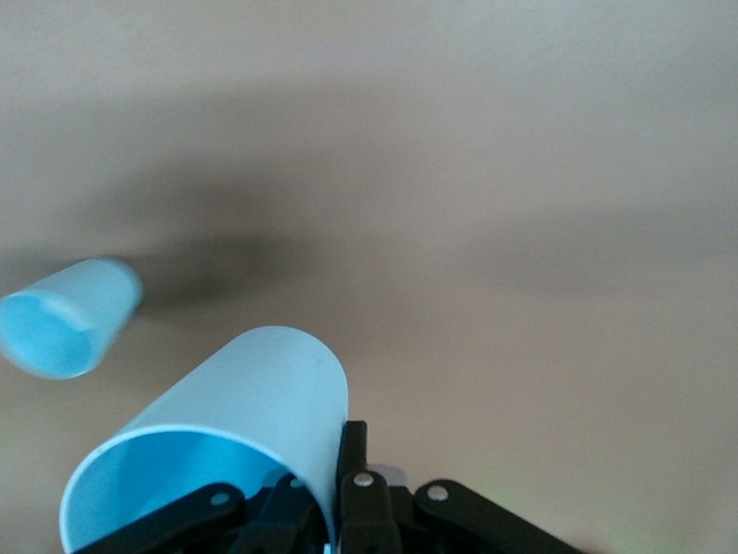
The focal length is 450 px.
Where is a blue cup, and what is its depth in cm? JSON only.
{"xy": [73, 297], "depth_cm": 31.1}
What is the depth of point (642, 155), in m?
0.327
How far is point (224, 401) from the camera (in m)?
0.119
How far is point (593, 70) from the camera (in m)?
0.303
